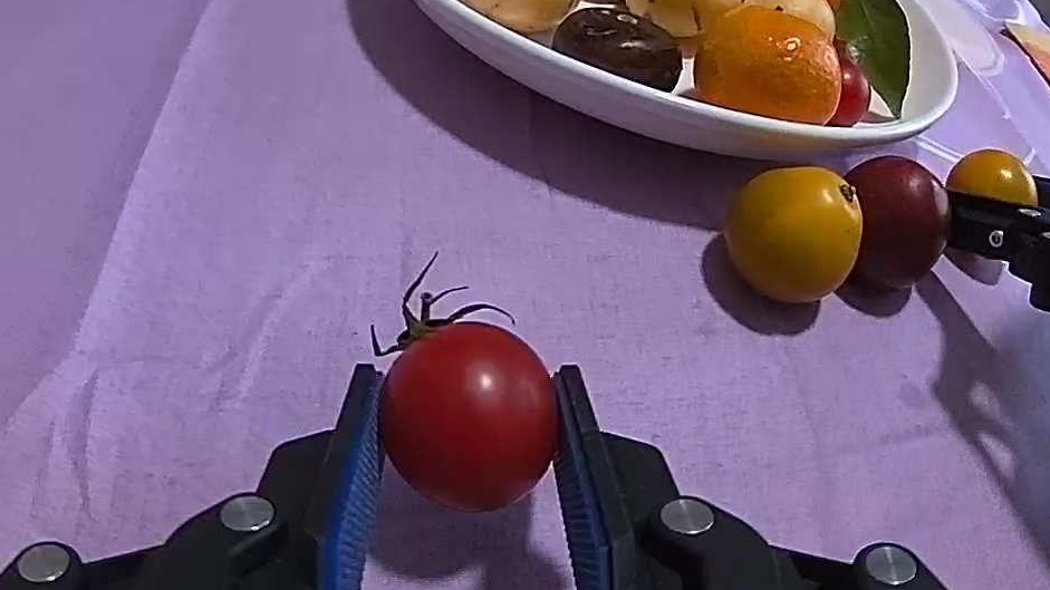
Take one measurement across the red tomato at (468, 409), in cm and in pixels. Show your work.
True size ~ 3.1 cm
Edge pixels: (468, 321), (468, 511)
Apparent size = 511 - 321 = 190 px
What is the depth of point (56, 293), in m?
0.154
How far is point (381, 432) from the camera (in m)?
0.106
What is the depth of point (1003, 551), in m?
0.127
